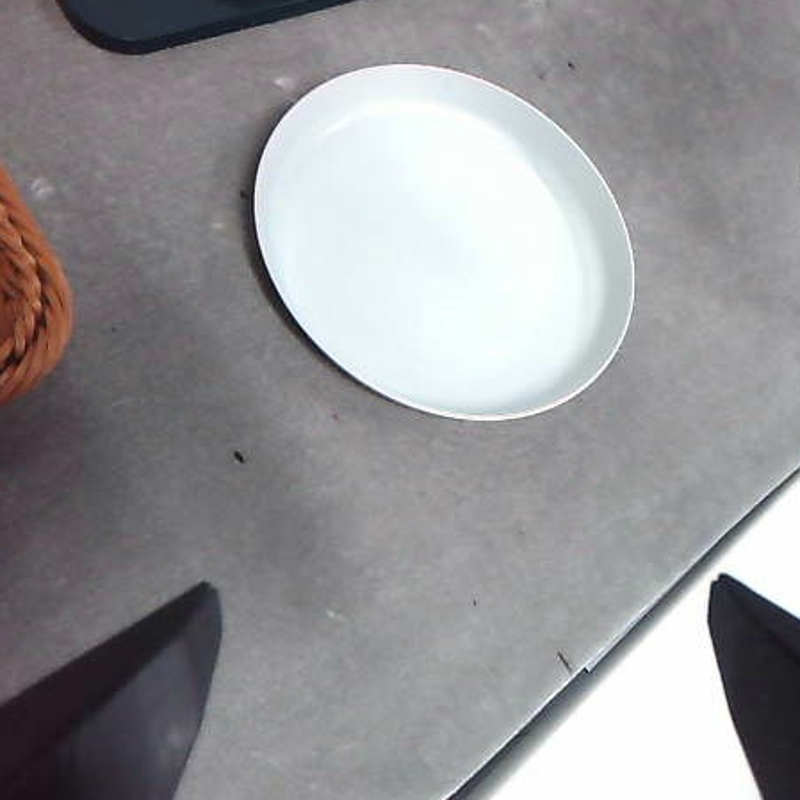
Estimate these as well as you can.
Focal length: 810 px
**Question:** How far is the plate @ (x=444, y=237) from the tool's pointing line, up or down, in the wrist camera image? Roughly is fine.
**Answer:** up: 11 millimetres

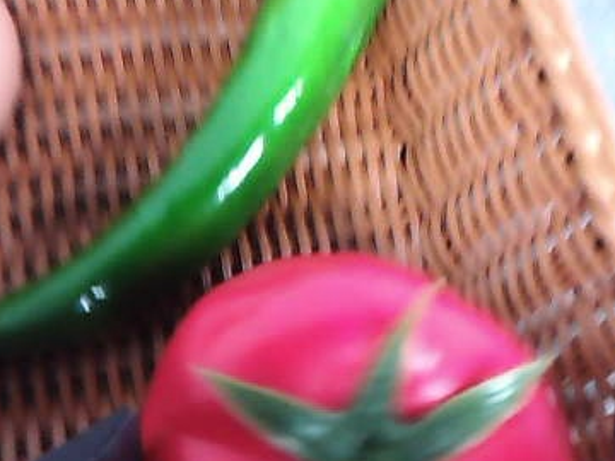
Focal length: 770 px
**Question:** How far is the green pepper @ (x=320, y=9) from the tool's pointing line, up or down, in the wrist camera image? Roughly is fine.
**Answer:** up: 57 millimetres

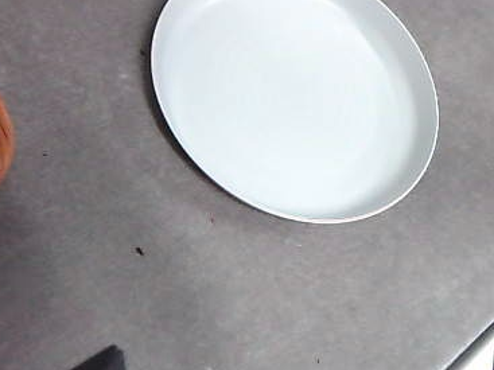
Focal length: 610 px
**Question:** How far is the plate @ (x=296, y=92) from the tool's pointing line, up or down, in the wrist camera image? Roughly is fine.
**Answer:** up: 7 millimetres

